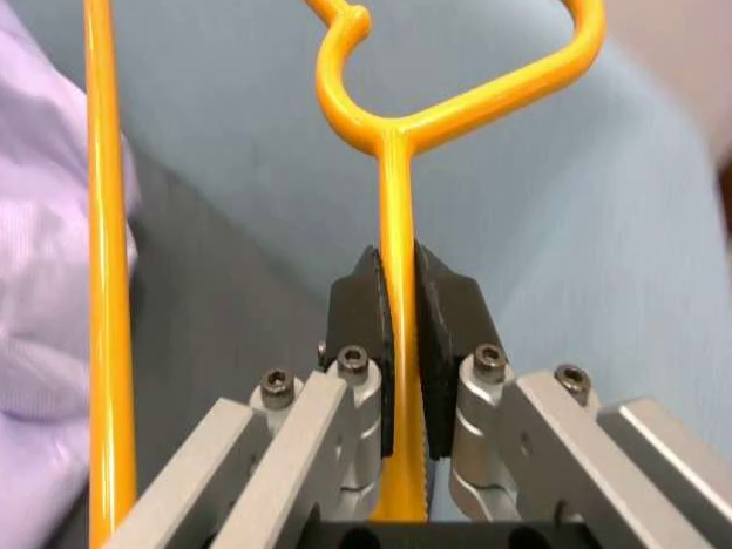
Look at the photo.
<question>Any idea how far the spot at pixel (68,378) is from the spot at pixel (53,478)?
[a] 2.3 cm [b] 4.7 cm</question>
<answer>[b]</answer>
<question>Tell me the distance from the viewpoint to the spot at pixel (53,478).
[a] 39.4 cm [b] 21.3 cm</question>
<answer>[b]</answer>
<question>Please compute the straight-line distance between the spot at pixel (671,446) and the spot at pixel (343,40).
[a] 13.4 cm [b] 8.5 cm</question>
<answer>[a]</answer>
